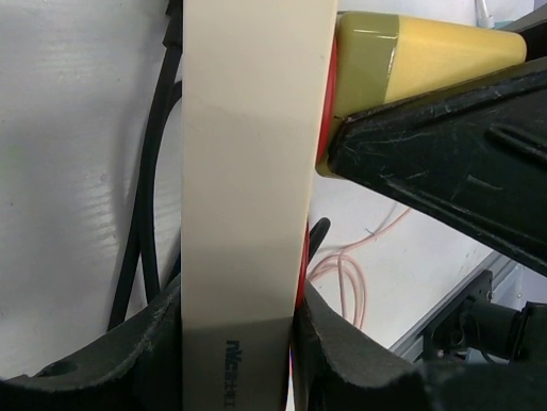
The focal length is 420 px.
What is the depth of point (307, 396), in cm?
9.4
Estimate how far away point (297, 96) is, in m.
0.084
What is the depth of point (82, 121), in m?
0.176
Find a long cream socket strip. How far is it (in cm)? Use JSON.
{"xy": [261, 7], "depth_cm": 7.7}
